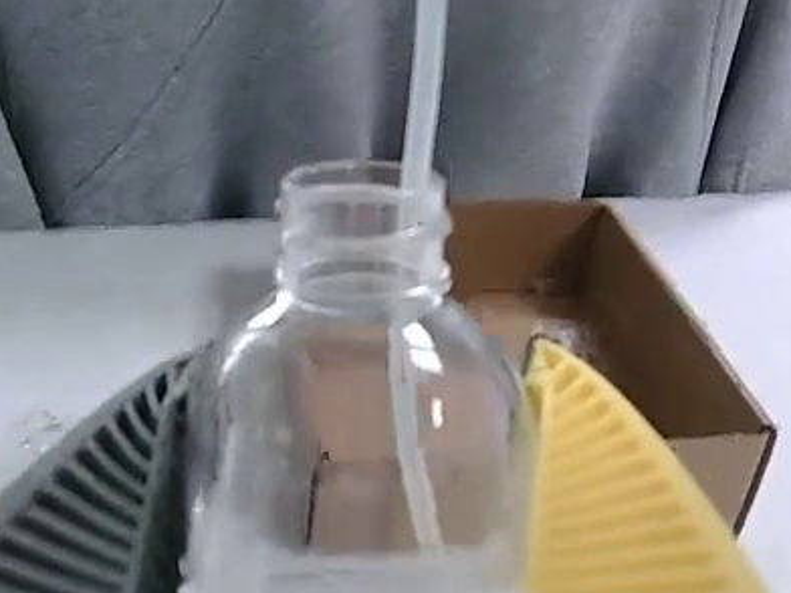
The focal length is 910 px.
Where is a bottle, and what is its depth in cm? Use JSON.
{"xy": [313, 573], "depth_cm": 9.9}
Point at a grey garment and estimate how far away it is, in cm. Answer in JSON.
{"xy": [81, 27], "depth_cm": 43.7}
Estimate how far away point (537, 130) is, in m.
0.52
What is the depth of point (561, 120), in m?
0.51
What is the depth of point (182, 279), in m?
0.45
